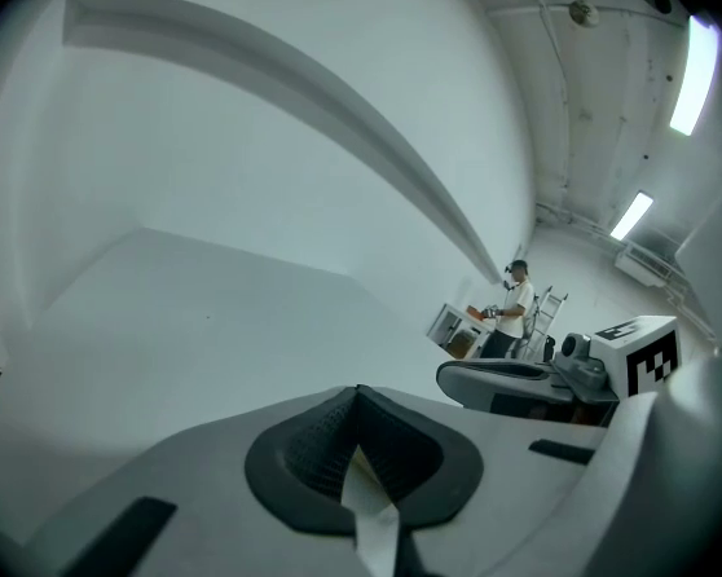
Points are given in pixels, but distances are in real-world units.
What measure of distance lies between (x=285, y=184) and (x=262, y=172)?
0.109 meters

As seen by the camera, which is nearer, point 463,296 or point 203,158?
point 203,158

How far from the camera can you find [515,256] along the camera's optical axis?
3.002 metres

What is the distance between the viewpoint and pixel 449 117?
0.866 metres

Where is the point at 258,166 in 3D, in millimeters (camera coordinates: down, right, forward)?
(-486, -401, 643)

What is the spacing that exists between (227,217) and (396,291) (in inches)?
49.54

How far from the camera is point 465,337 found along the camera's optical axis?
2.848 meters

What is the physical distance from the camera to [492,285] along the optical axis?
10.498ft

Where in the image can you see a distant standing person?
(515, 304)

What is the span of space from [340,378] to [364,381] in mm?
56

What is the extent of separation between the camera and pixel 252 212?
72.0cm

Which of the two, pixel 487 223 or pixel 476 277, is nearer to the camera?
pixel 487 223

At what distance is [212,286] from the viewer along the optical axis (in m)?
0.439

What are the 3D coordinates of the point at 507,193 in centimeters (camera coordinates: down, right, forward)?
(-102.6, 159.7, 173.8)

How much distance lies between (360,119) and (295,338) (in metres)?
0.958

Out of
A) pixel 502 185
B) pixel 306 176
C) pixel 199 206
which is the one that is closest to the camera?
pixel 199 206

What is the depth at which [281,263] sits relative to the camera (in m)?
0.858

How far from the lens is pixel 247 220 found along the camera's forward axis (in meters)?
0.722
